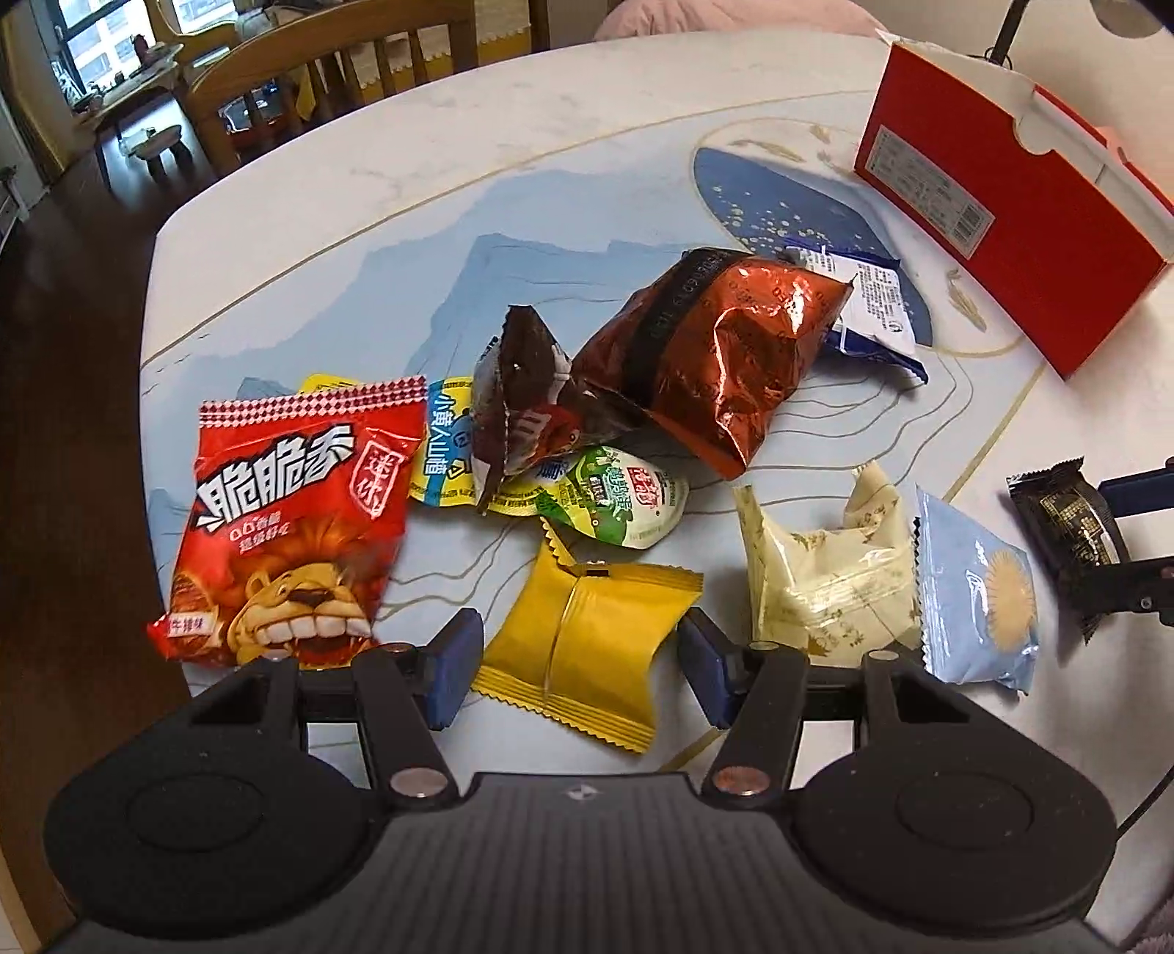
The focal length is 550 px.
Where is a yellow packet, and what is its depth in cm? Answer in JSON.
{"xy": [588, 661], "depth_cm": 14.0}
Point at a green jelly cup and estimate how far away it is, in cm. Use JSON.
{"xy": [624, 500], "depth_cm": 17.0}
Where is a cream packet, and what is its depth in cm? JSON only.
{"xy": [830, 580], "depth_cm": 13.1}
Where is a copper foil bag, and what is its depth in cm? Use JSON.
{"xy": [720, 360], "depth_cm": 16.5}
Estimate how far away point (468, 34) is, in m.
0.609
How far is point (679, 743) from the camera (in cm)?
15.2
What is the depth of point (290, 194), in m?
0.284
